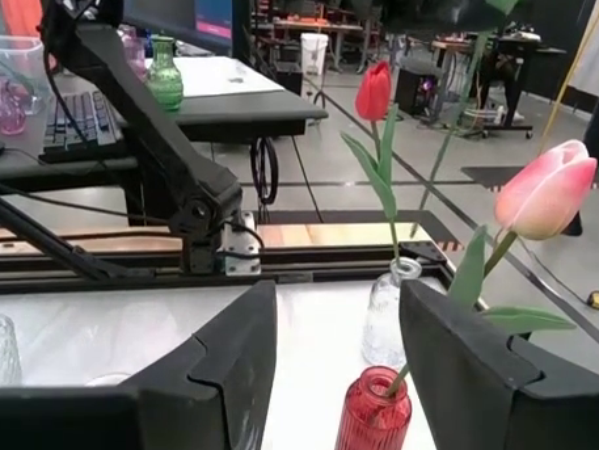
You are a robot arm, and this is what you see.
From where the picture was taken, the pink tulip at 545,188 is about 7.1 in away.
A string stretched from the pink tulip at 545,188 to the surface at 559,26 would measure 221.2 in.
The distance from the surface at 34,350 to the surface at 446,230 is 95.6 in.
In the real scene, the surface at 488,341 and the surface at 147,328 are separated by 20.6 in, point to point.
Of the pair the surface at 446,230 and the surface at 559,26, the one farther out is the surface at 559,26.
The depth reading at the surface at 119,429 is 1.4 in.
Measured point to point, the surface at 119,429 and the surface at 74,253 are 22.7 in apart.
